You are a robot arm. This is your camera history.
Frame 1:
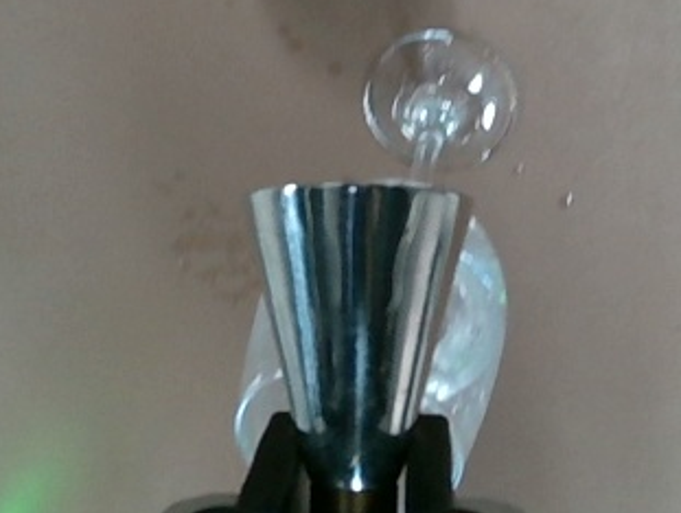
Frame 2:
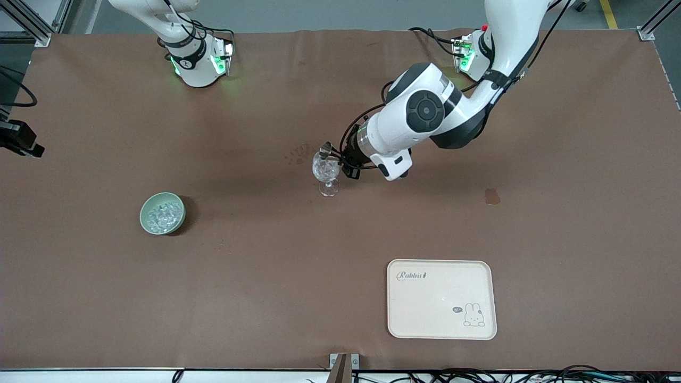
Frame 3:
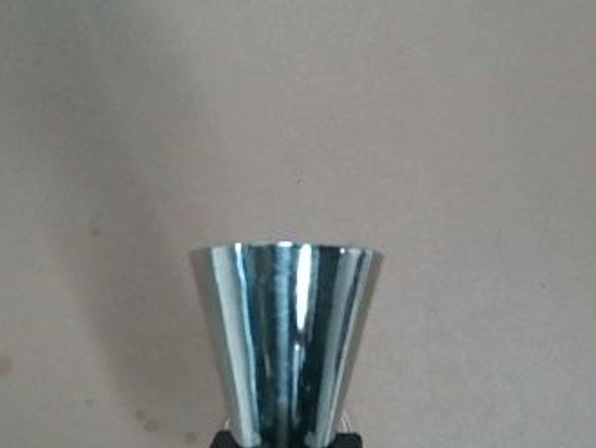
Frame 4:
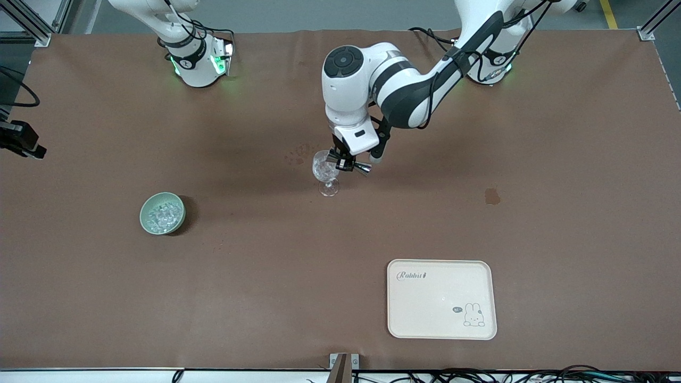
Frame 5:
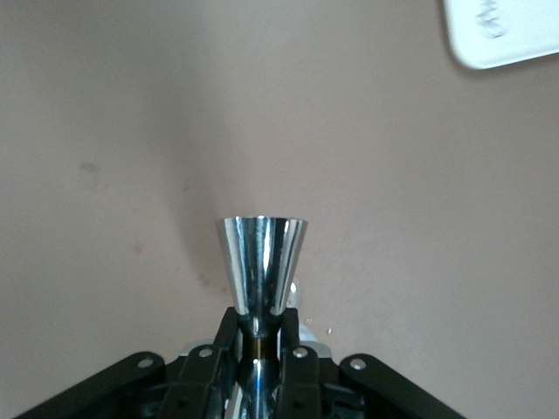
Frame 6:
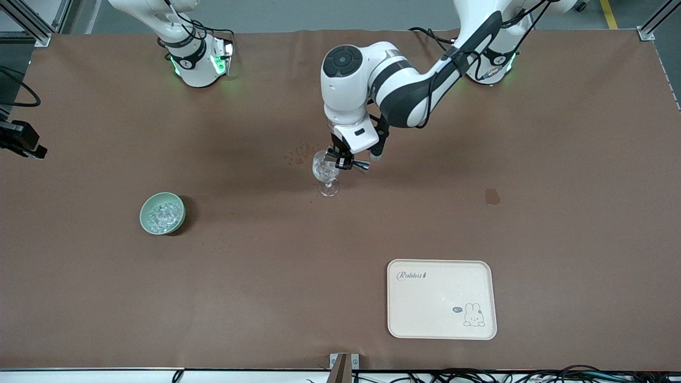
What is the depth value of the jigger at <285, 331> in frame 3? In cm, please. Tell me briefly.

Roughly 12.9 cm from the viewpoint.

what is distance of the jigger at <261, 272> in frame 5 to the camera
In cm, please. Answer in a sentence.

It's roughly 13.2 cm from the lens.

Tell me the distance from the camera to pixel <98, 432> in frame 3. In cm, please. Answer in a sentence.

It's roughly 36.1 cm from the lens.

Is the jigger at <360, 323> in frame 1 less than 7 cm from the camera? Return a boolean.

False

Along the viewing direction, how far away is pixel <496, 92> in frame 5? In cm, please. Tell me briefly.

Maybe 34.6 cm.

